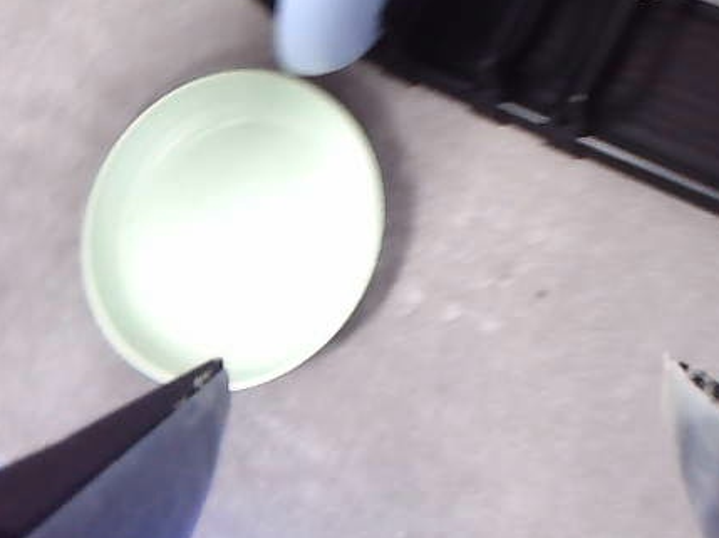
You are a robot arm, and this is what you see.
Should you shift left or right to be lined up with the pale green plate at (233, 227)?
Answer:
left
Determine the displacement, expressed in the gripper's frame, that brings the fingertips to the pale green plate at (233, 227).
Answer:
left 14.4 centimeters, down 9.8 centimeters, forward 33.7 centimeters
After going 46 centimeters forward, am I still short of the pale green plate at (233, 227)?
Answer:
no
